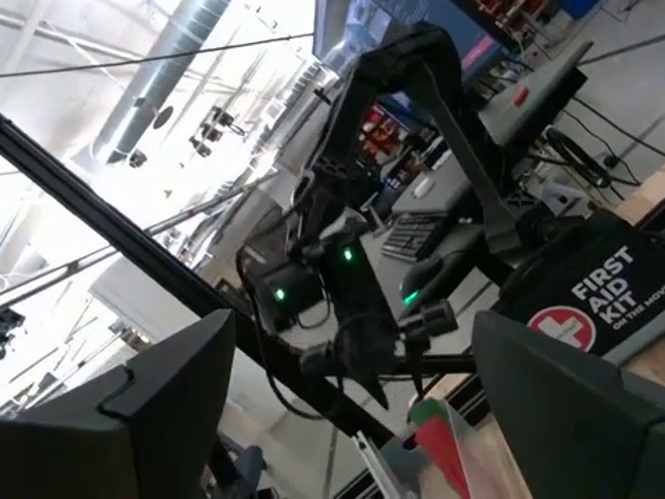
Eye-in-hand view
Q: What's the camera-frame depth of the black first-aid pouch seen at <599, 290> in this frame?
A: 444 mm.
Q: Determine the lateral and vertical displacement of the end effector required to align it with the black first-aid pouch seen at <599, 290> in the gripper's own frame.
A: 277 mm right, 137 mm down.
